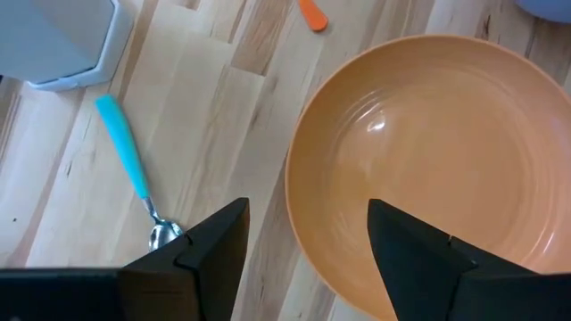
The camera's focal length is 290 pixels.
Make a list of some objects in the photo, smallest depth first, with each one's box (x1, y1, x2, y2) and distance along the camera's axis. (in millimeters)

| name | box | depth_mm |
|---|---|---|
| light gray container | [0, 0, 133, 91] | 229 |
| orange plate | [286, 36, 571, 320] | 267 |
| spoon with turquoise handle | [95, 95, 183, 251] | 285 |

